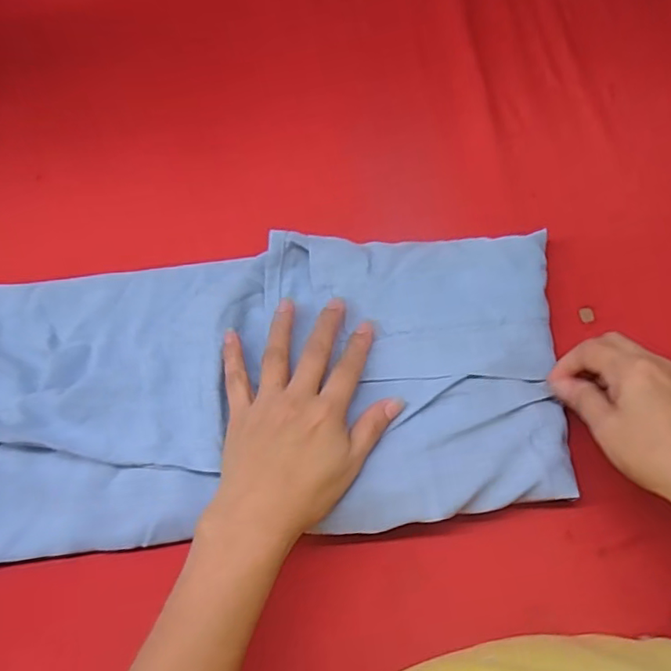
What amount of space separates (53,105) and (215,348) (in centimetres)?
27.8

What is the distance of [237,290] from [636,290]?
0.299 m

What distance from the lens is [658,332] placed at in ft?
1.336

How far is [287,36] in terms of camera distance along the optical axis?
20.67 inches

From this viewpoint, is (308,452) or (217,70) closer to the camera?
(308,452)

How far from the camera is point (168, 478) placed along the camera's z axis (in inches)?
15.00

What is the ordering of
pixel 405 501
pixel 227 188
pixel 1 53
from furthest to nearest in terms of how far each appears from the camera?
1. pixel 1 53
2. pixel 227 188
3. pixel 405 501

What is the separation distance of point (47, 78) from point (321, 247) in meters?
0.294

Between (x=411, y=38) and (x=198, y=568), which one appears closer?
(x=198, y=568)

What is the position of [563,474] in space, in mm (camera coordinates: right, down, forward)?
(151, 92, 357)

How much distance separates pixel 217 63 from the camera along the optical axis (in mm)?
521

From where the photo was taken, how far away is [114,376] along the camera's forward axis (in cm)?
41.9

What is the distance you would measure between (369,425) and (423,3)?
37.7 cm

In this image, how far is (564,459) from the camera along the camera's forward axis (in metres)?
0.363

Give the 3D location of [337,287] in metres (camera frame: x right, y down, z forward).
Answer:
(0.003, -0.033, 0.423)

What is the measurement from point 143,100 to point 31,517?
0.344 metres

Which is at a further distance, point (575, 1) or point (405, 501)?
point (575, 1)

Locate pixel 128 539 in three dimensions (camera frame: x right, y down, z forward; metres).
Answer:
(-0.137, 0.138, 0.384)

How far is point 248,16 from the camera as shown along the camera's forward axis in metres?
0.531

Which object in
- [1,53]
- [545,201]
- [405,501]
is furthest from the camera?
[1,53]

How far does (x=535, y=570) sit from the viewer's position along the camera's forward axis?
0.368 m

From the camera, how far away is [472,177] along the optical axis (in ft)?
1.503

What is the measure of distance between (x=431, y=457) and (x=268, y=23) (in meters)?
0.402
